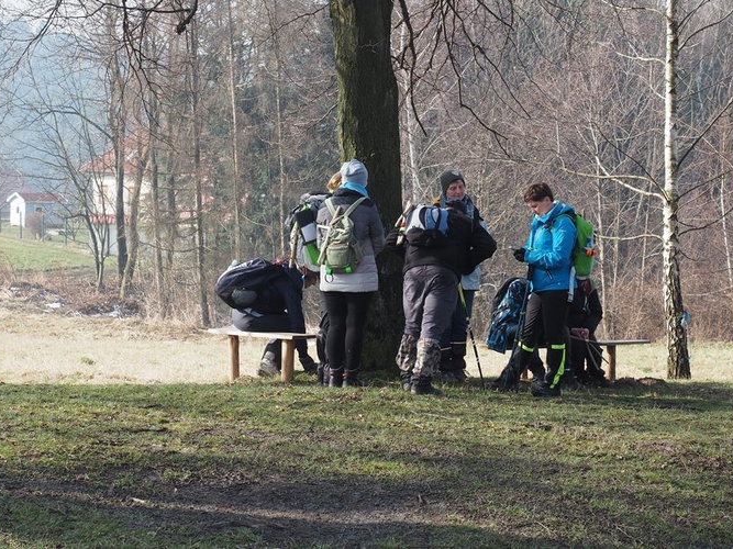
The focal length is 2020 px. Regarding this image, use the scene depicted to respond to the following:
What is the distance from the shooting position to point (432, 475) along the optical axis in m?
11.6

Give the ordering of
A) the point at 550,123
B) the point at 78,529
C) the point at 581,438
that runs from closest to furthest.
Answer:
the point at 78,529 → the point at 581,438 → the point at 550,123

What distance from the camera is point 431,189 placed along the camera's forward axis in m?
59.6

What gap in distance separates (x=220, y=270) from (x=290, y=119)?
54.4 ft

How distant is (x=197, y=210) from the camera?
2753 inches

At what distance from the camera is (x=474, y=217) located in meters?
18.9

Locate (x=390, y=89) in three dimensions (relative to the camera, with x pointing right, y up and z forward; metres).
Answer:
(0.24, 1.80, 19.70)

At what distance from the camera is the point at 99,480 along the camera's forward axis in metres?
11.1

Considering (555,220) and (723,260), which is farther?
(723,260)

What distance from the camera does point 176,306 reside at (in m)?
66.5

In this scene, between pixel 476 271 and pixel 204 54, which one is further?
pixel 204 54

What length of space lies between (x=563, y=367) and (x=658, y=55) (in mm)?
48465

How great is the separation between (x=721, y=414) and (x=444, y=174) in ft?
12.4

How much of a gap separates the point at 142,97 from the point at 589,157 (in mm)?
35382

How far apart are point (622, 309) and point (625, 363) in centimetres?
1743

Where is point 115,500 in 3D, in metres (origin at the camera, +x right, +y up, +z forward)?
(-1.30, -1.17, 10.47)

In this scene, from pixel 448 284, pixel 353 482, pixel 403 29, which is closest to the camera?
pixel 353 482

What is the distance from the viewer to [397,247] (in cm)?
1803

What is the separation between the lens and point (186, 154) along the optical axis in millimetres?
69870

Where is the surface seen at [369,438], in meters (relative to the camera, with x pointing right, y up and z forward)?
(0.02, -1.09, 13.38)

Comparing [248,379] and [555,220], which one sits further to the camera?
[248,379]

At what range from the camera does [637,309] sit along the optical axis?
52037mm

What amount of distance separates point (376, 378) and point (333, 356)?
101 cm
